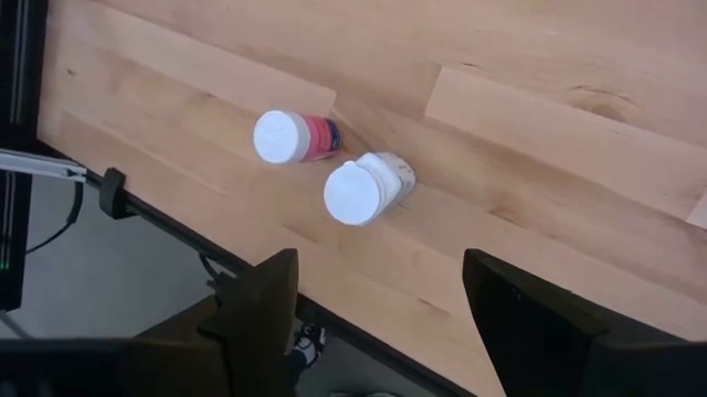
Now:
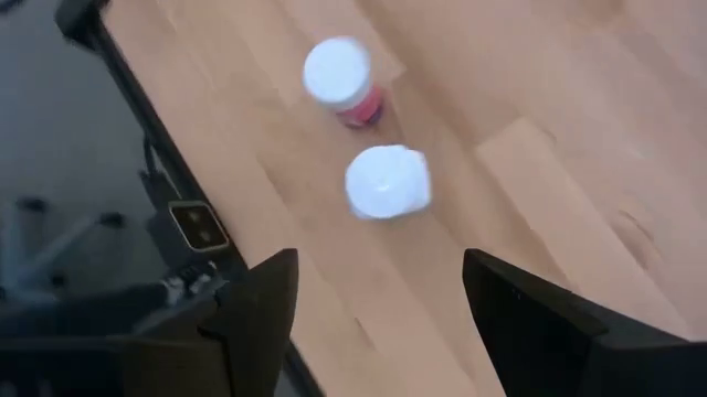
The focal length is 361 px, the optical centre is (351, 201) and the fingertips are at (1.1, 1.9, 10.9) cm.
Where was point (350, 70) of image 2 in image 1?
[287, 131]
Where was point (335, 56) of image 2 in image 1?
[272, 129]
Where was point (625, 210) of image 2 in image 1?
[575, 84]
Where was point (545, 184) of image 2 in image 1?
[496, 106]
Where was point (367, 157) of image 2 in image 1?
[331, 182]
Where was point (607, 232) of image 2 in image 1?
[574, 112]
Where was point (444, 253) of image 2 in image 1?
[455, 210]
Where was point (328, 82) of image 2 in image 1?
[277, 148]
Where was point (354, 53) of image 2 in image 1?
[283, 118]
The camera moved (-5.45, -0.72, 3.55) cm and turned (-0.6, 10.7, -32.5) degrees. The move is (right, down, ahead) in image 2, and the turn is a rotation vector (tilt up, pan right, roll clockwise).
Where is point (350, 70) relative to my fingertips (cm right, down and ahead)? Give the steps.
Match in image 1: (287, 131)
Lens distortion: small
Corrected for the turn = (287, 131) rotated by (0.6, -10.7, 32.5) degrees = (270, 81)
Disparity in x = 270 - 350 = -80 px
Pixels from centre = 270 - 351 = -81 px
Depth = (focal length · move right - pixels from centre · move ahead) / disparity = (361 · (-5.45) - (-81) · 3.55) / (-80) = (-1967.45 - (-287.55)) / (-80) = -1679.9 / (-80) = 21.0 cm
Right of the camera = (x - centre x) · depth / focal length = (350 - 351) · 21.0 / 361 = -0.1 cm
Down from the camera = (y - centre y) · depth / focal length = (70 - 201) · 21.0 / 361 = -7.6 cm
From the fingertips = (right, down, depth) - fingertips = (-0.1, -7.6, 21.0) - (1.1, 1.9, 10.9) = (-1.2, -9.5, 10.1) cm
Between the fingers? no
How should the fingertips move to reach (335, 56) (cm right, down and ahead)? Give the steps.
Match in image 1: (272, 129)
Lens distortion: small
Corrected for the turn = (272, 129) rotated by (0.6, -10.7, 32.5) degrees = (257, 70)
Disparity in x = 257 - 335 = -78 px
Pixels from centre = 257 - 351 = -94 px
Depth = (focal length · move right - pixels from centre · move ahead) / disparity = (361 · (-5.45) - (-94) · 3.55) / (-78) = (-1967.45 - (-333.7)) / (-78) = -1633.75 / (-78) = 20.9 cm
Right of the camera = (x - centre x) · depth / focal length = (335 - 351) · 20.9 / 361 = -0.9 cm
Down from the camera = (y - centre y) · depth / focal length = (56 - 201) · 20.9 / 361 = -8.4 cm
From the fingertips = (right, down, depth) - fingertips = (-0.9, -8.4, 20.9) - (1.1, 1.9, 10.9) = (-2.0, -10.3, 10.0) cm
Between the fingers? no
